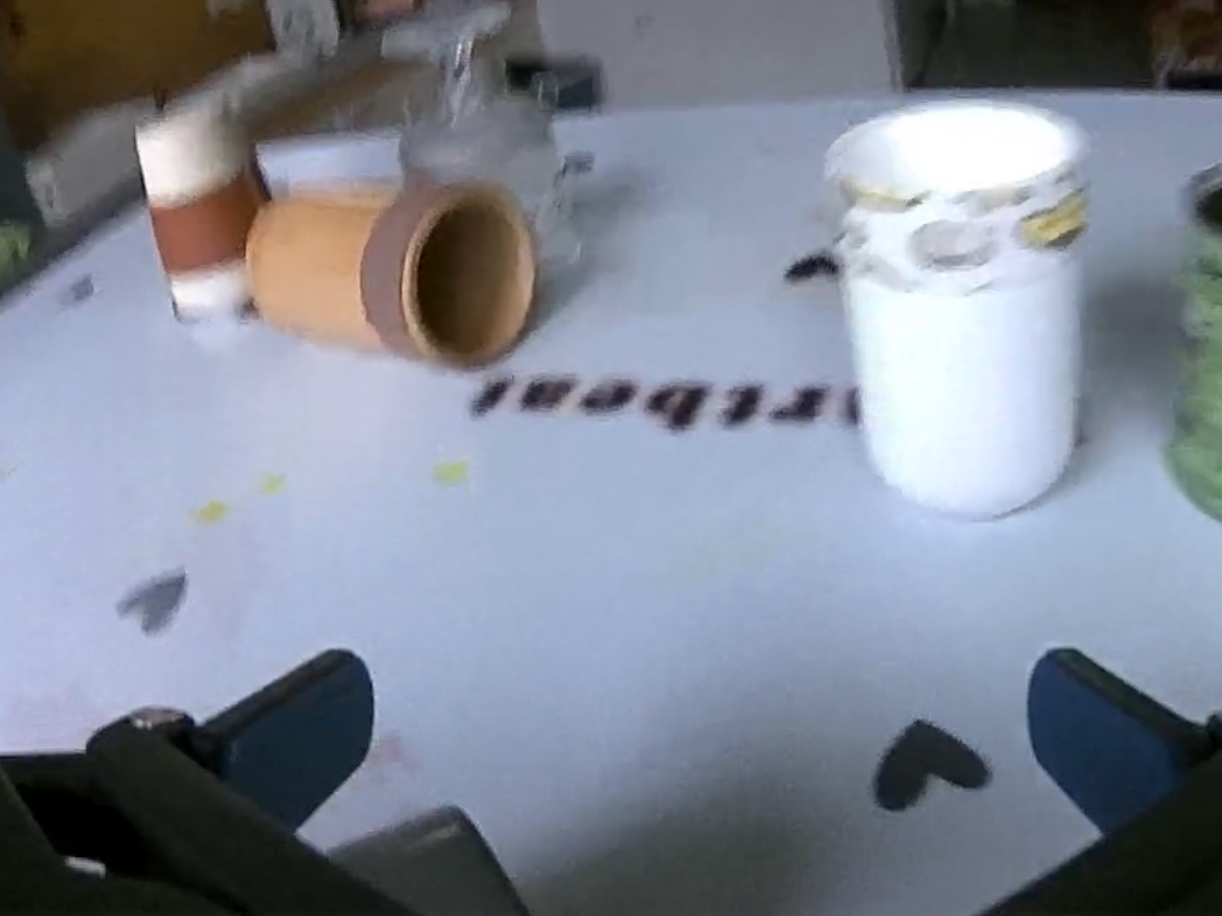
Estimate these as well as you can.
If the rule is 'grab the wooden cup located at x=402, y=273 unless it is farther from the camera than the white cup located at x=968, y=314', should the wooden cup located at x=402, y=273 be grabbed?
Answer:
no
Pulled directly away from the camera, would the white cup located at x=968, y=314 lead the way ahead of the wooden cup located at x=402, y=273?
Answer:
no
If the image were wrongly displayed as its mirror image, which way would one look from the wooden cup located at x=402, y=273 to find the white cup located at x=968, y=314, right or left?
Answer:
left
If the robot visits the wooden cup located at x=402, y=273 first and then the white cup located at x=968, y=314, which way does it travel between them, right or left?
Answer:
right
